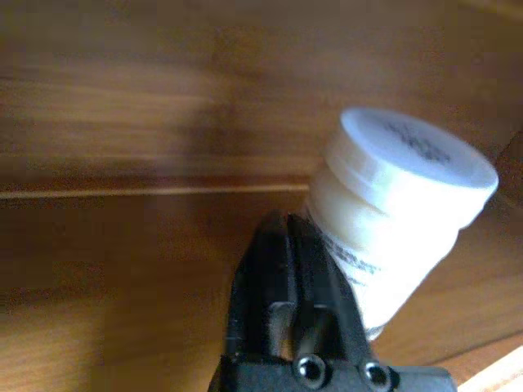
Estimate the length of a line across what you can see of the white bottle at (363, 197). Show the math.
Real span ≈ 4.2 cm
Edge pixels: (322, 165), (441, 259)
Apparent span = √((441 − 322)² + (259 − 165)²) = 152 px
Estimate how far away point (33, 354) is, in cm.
10.1
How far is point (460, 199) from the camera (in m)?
0.076
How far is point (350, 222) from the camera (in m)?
0.082
